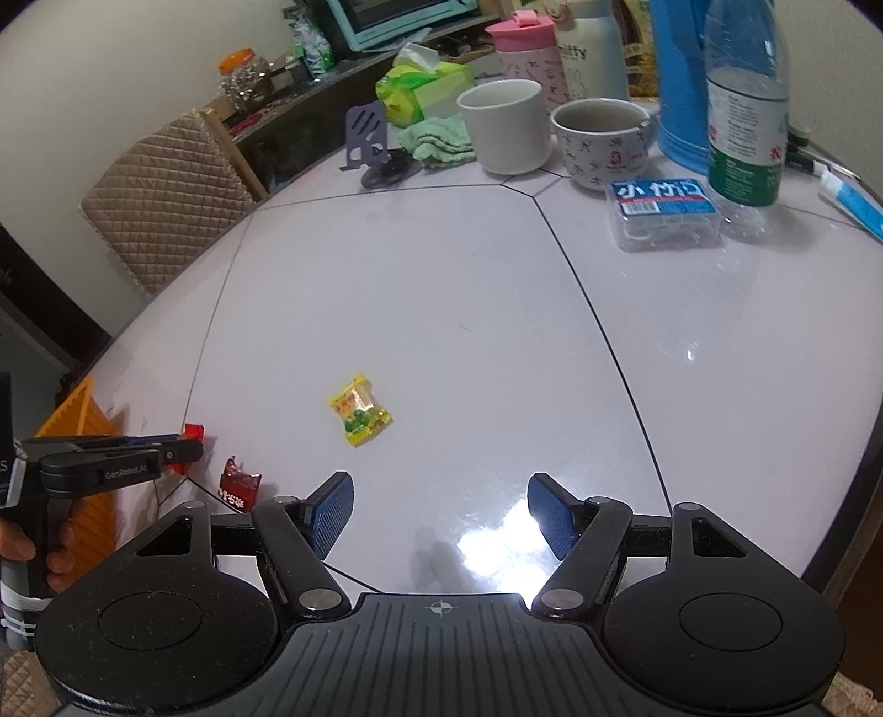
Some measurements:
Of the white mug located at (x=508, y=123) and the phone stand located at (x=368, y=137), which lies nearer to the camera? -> It looks like the white mug is nearer.
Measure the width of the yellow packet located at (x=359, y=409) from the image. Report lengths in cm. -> Probably around 2.7 cm.
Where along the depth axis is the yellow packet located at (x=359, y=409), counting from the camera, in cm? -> The yellow packet located at (x=359, y=409) sits about 26.5 cm away.
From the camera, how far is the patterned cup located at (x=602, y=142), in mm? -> The camera is 269 mm from the patterned cup located at (x=602, y=142).
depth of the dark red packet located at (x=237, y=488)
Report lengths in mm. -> About 260 mm from the camera.
